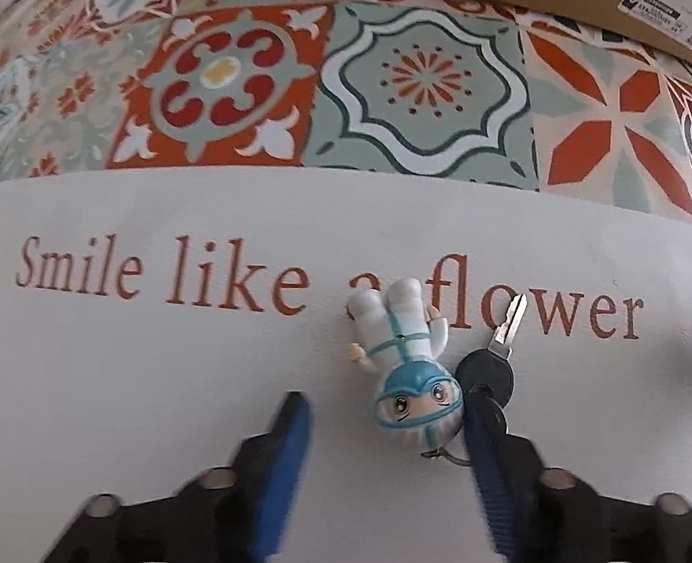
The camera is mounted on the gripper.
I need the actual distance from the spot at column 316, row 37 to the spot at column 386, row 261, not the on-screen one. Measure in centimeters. Close to 11.4 cm.
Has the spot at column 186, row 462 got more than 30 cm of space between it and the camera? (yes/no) no
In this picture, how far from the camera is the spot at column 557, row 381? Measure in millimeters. Depth: 128 mm.
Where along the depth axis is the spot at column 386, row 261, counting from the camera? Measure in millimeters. About 141 mm from the camera.
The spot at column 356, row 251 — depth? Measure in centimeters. Maybe 14.2 cm.
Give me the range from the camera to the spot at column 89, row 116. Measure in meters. The depth is 0.167 m.
